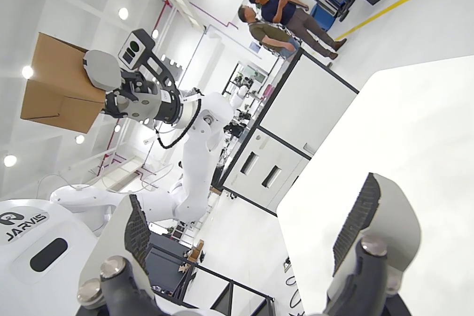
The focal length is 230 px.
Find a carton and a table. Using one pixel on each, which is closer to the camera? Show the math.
Carton: pixel (58, 84), depth ~ 26.5 cm
Table: pixel (436, 141), depth ~ 39.1 cm
Compare the depths: 26.5 < 39.1
Closer to the camera: carton
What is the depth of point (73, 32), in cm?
341.3
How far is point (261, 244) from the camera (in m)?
2.49
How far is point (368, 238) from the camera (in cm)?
7.9
